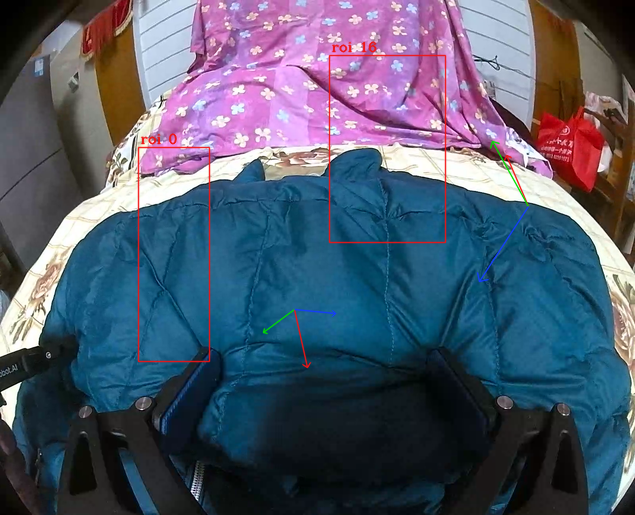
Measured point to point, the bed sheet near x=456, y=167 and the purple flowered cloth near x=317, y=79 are 53 cm apart.
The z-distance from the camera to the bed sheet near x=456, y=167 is 37 cm.
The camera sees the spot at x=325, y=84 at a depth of 58 cm.
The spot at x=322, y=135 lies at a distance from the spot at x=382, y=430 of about 70 cm.
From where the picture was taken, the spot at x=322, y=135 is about 60 cm away.
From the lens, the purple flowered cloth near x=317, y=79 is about 56 cm away.
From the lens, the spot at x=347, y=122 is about 64 cm away.
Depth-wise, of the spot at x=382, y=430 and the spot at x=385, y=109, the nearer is the spot at x=382, y=430.
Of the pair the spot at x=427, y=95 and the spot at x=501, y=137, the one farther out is the spot at x=427, y=95.
